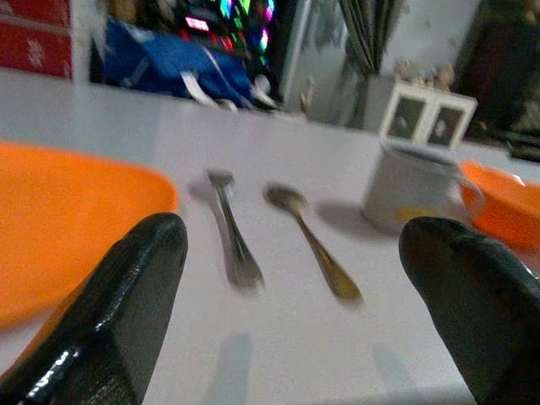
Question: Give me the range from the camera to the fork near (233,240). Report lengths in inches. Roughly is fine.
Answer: 10 inches

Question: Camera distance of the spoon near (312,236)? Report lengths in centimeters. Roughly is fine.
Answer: 30 centimeters

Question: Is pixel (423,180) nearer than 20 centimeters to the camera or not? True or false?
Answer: false

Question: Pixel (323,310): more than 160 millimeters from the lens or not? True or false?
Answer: true

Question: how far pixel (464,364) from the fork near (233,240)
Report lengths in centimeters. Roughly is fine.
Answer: 19 centimeters

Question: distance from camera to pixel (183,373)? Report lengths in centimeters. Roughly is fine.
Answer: 15 centimeters

